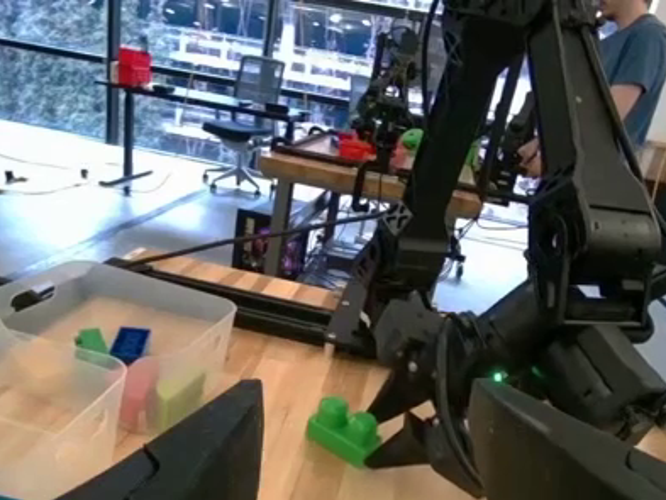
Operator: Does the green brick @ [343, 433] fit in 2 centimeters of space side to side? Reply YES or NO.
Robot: NO.
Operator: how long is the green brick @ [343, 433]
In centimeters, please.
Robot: Approximately 6.1 centimeters.
